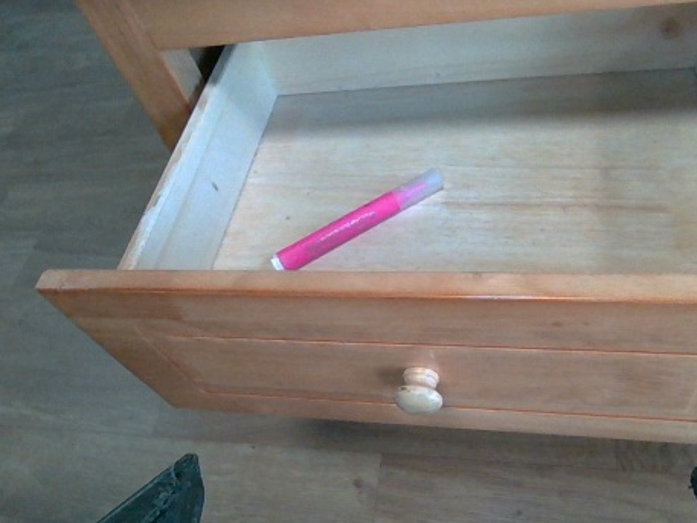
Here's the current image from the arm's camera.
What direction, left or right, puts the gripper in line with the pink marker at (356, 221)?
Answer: left
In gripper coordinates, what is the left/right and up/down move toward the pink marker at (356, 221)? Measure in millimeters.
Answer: left 32; down 72
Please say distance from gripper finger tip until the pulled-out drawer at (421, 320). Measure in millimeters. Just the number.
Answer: 175
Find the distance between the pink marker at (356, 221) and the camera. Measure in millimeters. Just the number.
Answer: 417
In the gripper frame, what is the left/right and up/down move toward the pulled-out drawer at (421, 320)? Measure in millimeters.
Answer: right 6; down 62
